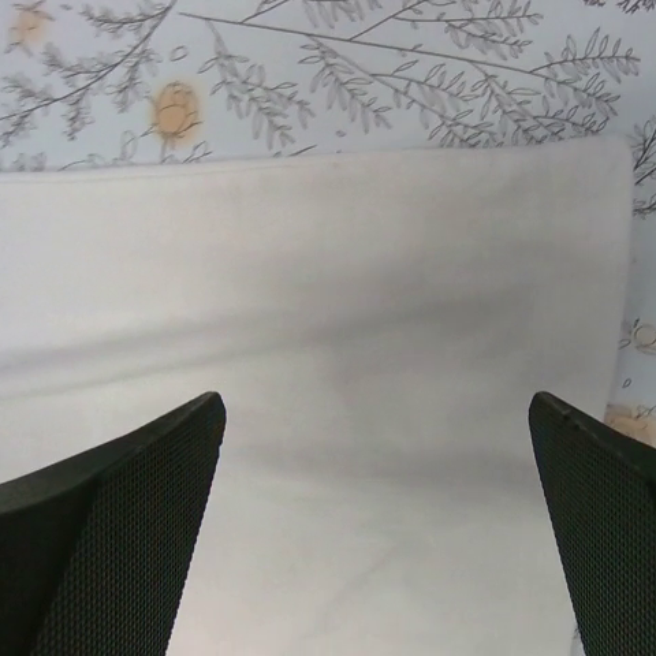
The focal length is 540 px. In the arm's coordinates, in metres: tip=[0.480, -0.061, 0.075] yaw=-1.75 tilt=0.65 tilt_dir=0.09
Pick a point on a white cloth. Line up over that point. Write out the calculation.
White cloth: pixel (377, 308)
Where the gripper would land: (409, 344)
Offset right in the image ≈ -0.013 m
Offset up in the image ≈ 0.014 m
Image right, in the arm's axes = (cos(yaw), sin(yaw)) = (cos(-1.75), sin(-1.75)) = (-0.178, -0.984)
Image up, in the arm's axes = (-sin(yaw), cos(yaw)) = (0.984, -0.178)
Move = offset right · image right + offset up · image up = -0.013 · (-0.178, -0.984) + 0.014 · (0.984, -0.178) = (0.016, 0.010) m
Target = tip + move = (0.480, -0.061) + (0.016, 0.010) = (0.496, -0.051) m
Distance to move = √(0.016² + 0.010²) = 0.019 m
Lined up already (within 0.02 m)? 0.019 < 0.02, so yes
